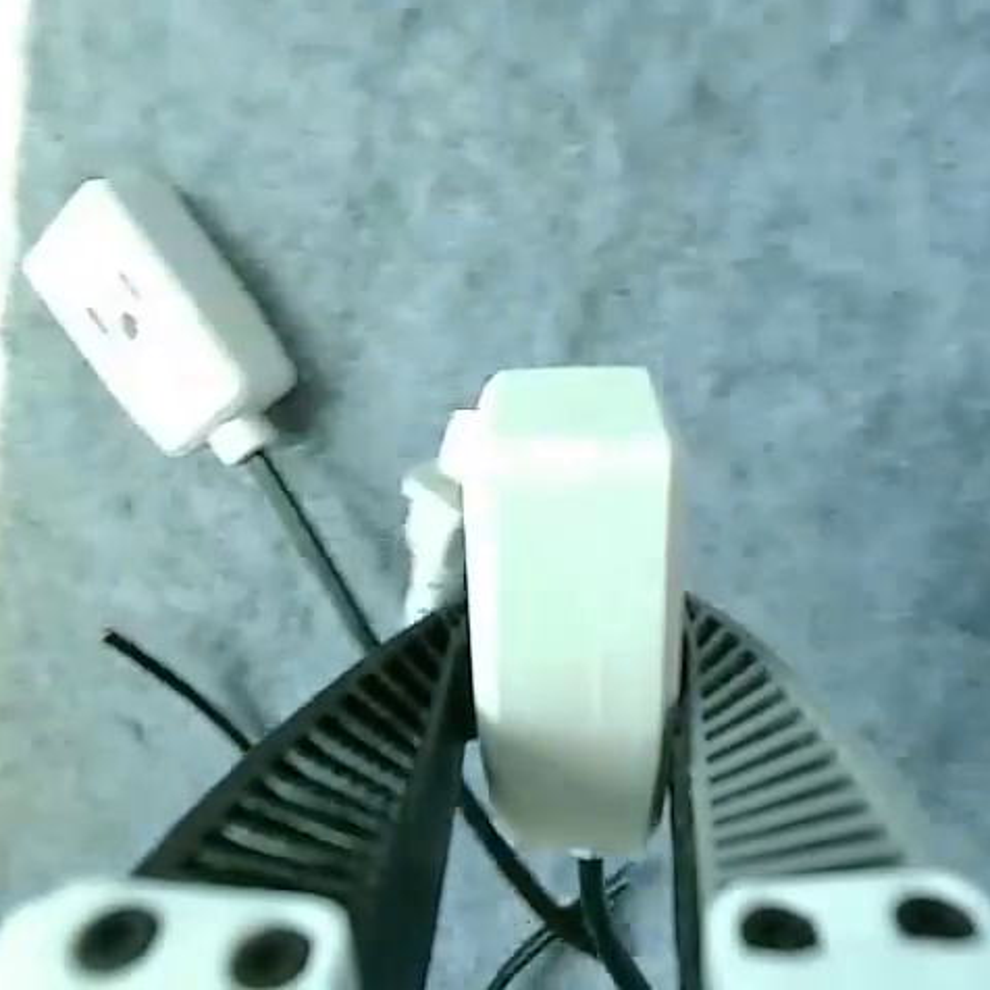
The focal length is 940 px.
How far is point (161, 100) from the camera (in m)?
0.19
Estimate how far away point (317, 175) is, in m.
0.18
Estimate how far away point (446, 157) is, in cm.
17.1
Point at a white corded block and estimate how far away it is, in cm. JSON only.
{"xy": [564, 556], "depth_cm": 10.0}
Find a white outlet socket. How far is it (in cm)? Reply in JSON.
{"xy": [159, 313], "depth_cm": 17.8}
